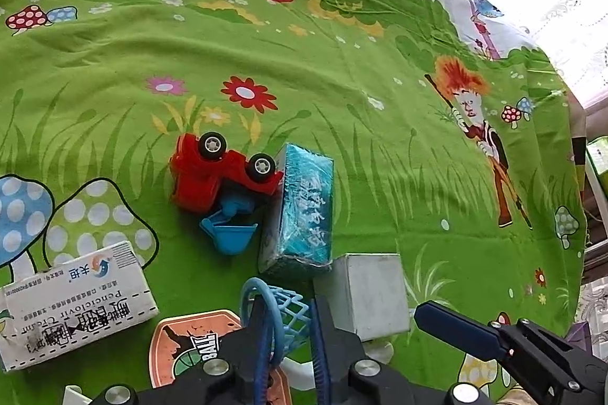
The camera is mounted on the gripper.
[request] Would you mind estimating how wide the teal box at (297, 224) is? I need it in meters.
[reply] 0.032 meters
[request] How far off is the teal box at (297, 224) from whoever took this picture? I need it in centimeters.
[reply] 15.8 centimeters
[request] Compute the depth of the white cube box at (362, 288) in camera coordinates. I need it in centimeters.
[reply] 15.0 centimeters
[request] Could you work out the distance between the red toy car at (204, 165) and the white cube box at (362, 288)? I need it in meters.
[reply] 0.094 meters
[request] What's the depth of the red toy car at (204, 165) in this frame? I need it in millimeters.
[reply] 144 millimeters
